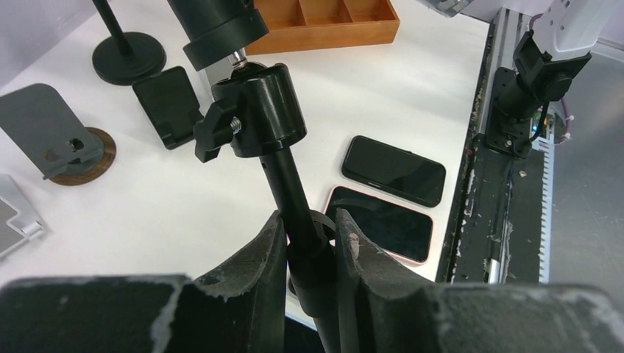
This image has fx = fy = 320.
- From where this photo was taken, how far away is the pole at x=294, y=198?
- 121mm
- So how far is the spot at pixel x=447, y=29 from the black ball-joint clamp at x=254, y=114?
- 679mm
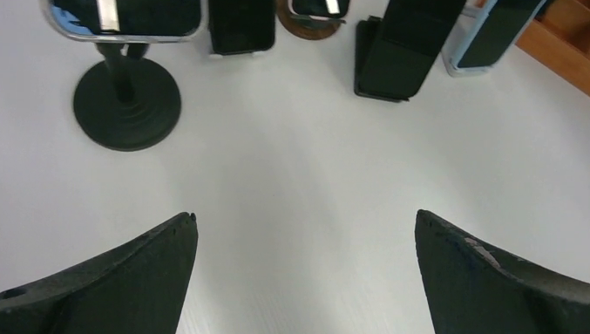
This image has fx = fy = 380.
- From where this photo was taken, how far away is the spot at pixel x=18, y=269?
- 366mm
- So how far is the spot at pixel x=18, y=269 from the spot at pixel x=459, y=211?
- 487mm
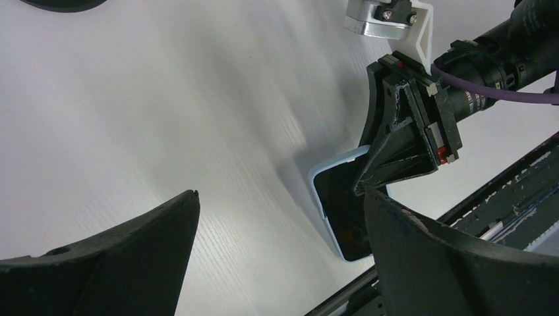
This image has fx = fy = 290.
- From where this photo was taken, how far away is the phone at x=339, y=214?
- 309mm
- So how far is the spot at pixel x=71, y=25 from the phone at x=339, y=214?
- 316mm
